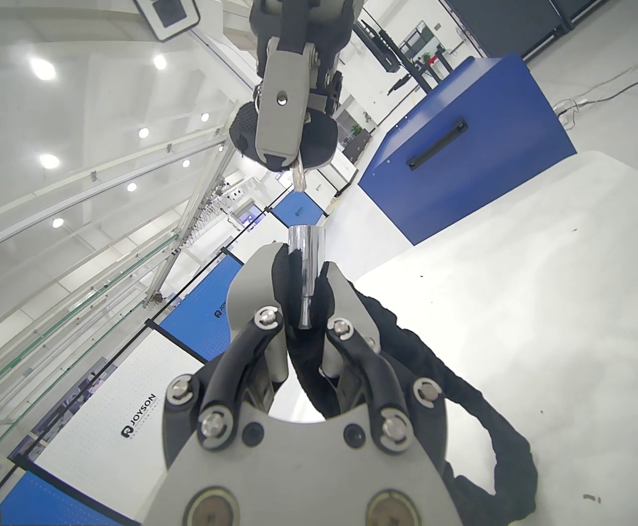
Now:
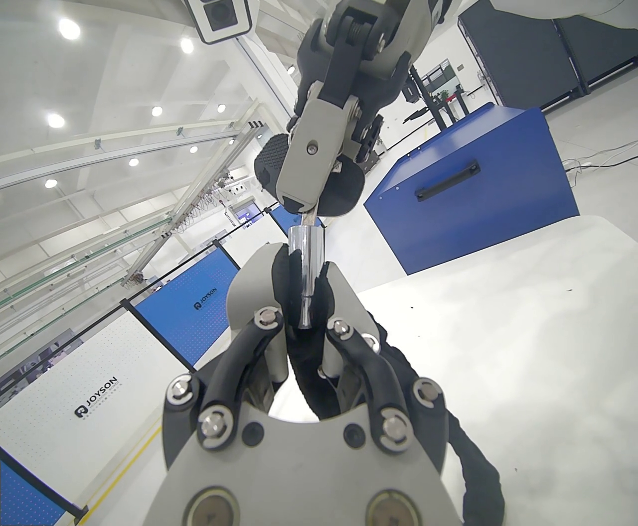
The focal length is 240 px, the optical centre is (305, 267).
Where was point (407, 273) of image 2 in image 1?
[413, 243]
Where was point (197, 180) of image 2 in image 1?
[195, 193]
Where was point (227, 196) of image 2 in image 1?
[227, 202]
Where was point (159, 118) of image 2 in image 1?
[147, 139]
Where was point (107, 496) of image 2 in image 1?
hidden
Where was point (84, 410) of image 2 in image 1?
[130, 430]
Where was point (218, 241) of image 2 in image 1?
[226, 248]
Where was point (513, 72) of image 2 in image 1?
[491, 21]
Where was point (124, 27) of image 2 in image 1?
[96, 56]
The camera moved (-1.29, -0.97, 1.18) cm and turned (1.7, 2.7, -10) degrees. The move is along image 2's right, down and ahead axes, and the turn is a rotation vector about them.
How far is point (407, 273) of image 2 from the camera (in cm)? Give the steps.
Match in image 1: (413, 243)
Lens distortion: small
With the camera's turn undone = (413, 243) rotated by (-1.7, -2.7, 10) degrees = (401, 268)
Shift in x = 401 - 407 = -6 px, too small to triangulate
Depth ≈ 71.3 cm
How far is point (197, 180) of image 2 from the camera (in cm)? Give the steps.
Match in image 1: (195, 193)
Lens distortion: small
With the camera's turn undone = (195, 193) rotated by (-1.7, -2.7, 10) degrees = (196, 180)
Shift in x = 196 - 197 = -1 px, too small to triangulate
Depth ≈ 581.9 cm
